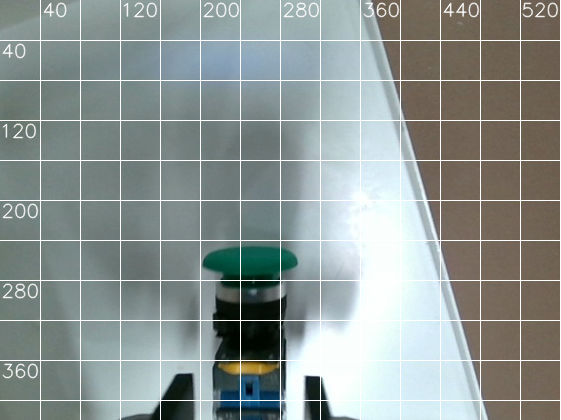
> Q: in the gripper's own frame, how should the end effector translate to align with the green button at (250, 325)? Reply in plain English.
Slide 0.1 cm left and 2.5 cm up.
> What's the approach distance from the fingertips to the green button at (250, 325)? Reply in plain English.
2.0 cm from the fingertips.
